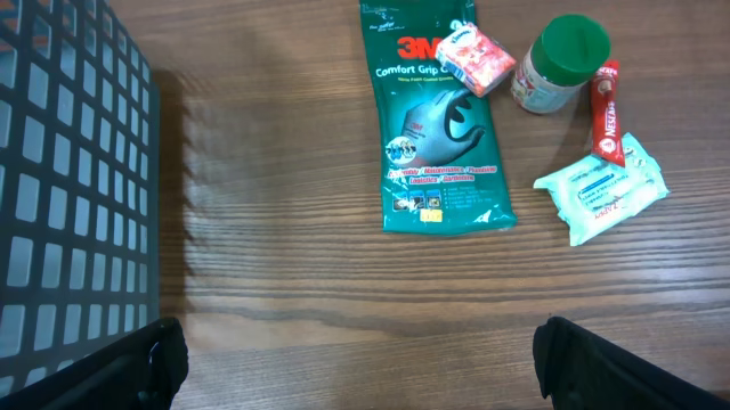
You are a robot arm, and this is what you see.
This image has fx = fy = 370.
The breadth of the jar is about 6.1 centimetres.
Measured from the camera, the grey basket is 26.4 centimetres away.
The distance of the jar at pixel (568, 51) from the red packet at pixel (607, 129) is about 9.5 centimetres.
